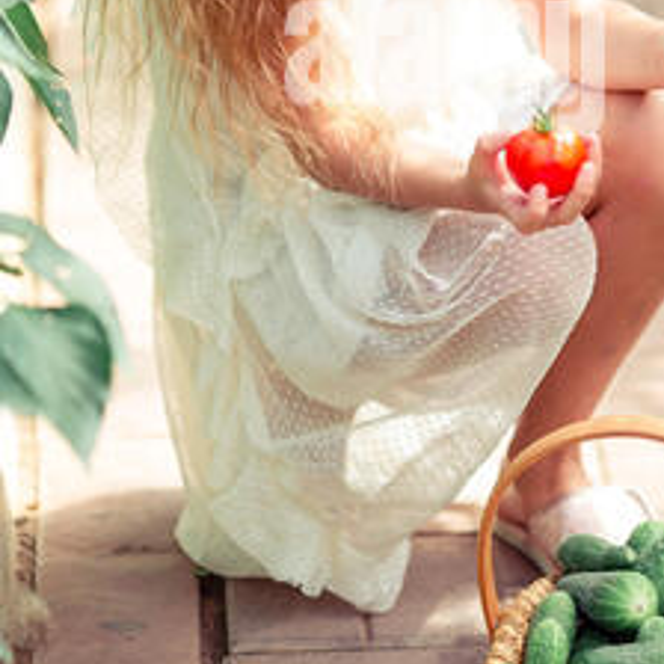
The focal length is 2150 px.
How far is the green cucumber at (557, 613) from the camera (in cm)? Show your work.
Endpoints: (553, 589), (571, 644)
True size ≈ 6.4 cm
Size in the image = √((571 - 553)² + (644 - 589)²) = 58 px
Depth = focal length × true size / size in the image = 2150 × 6.4 / 58 = 237.2 cm
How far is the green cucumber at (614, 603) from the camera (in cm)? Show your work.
Endpoints: (558, 589), (653, 584)
True size ≈ 10.5 cm
Size in the image = √((653 - 558)² + (589 - 584)²) = 95 px
Depth = focal length × true size / size in the image = 2150 × 10.5 / 95 = 237.6 cm
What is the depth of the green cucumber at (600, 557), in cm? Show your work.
Endpoints: (556, 558), (634, 553)
True size ≈ 8.9 cm
Size in the image = √((634 - 556)² + (558 - 553)²) = 78 px
Depth = focal length × true size / size in the image = 2150 × 8.9 / 78 = 245.3 cm
